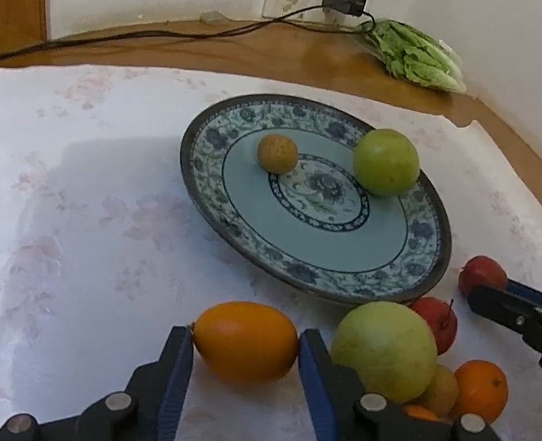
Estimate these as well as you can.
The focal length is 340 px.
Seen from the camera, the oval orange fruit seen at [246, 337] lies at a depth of 10.6 centimeters.
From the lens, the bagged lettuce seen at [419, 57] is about 46.4 centimeters away.
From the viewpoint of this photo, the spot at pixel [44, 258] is 13.1 centimeters away.
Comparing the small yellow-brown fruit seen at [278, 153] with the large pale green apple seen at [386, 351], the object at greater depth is the small yellow-brown fruit.
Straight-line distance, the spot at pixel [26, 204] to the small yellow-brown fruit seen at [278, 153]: 14.3 centimeters.
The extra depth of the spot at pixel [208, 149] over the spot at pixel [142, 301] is 6.3 centimeters.
